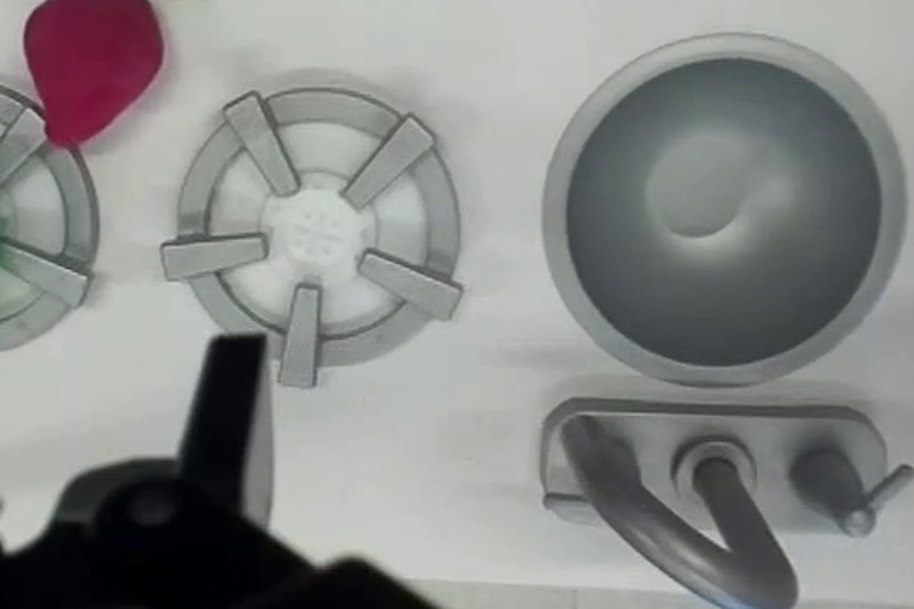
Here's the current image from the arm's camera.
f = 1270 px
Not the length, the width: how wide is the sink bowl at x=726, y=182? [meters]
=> 0.160 m
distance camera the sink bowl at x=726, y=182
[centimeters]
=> Depth: 58.6 cm.
